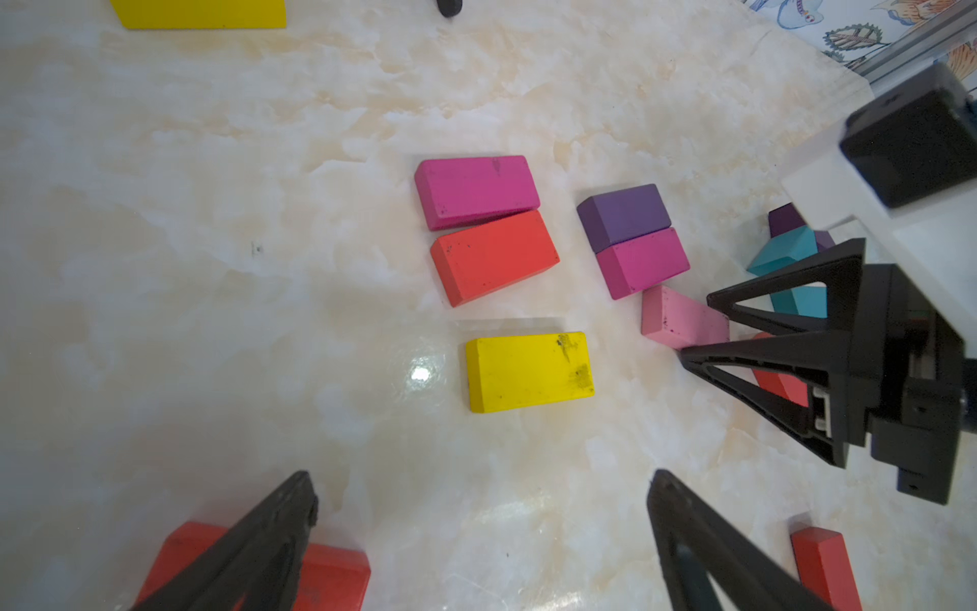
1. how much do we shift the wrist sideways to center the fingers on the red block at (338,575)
1.8 inches to the left.
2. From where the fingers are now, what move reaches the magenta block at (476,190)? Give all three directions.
0.2 inches to the left, 2.2 inches up, 4.3 inches forward.
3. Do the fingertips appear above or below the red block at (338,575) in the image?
Above.
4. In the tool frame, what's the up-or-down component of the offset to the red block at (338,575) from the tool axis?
1.4 inches down.
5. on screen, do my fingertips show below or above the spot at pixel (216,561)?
Above.
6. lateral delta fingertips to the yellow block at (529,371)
0.8 inches to the right.
